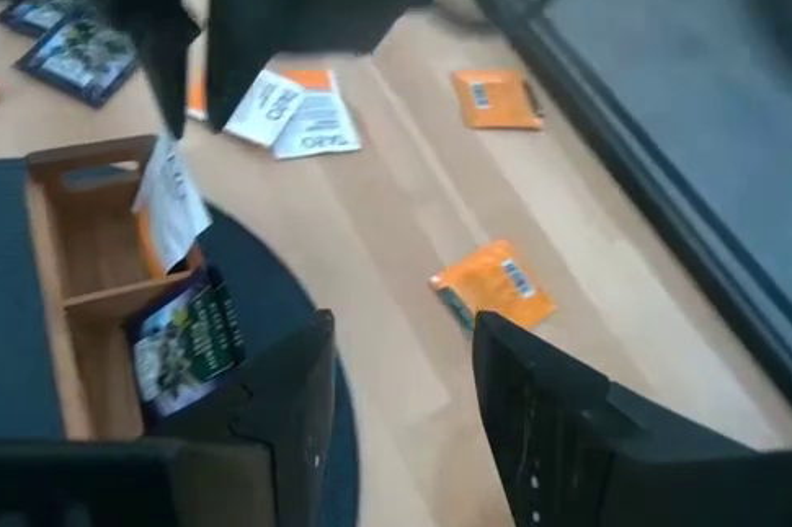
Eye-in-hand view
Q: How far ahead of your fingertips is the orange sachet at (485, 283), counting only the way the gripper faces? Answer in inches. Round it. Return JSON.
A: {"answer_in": 10}
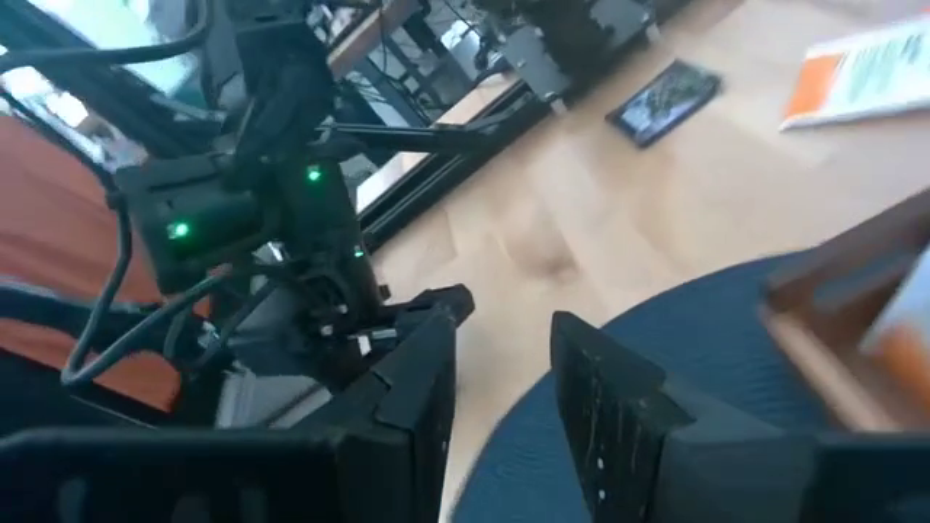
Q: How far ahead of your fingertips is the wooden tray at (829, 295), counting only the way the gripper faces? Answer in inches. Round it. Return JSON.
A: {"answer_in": 3}
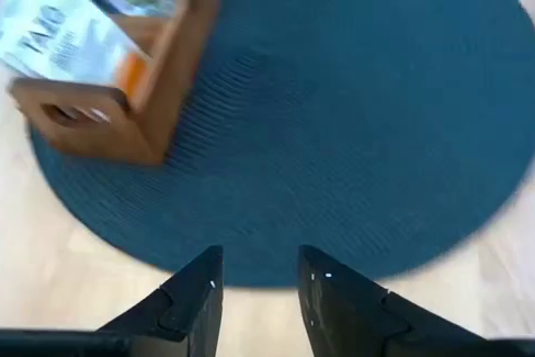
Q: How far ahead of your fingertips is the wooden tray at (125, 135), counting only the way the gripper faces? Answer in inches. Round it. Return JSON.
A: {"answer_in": 5}
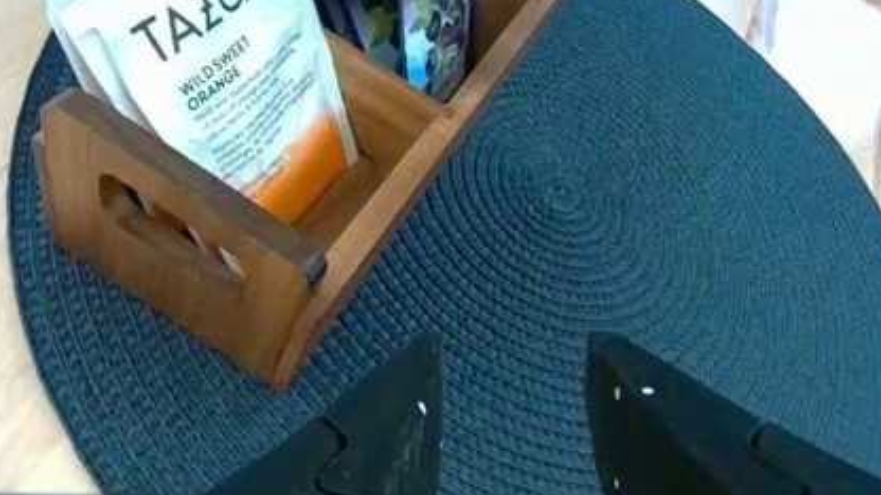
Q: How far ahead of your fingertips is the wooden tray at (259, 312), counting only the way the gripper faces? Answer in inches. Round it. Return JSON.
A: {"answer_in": 2}
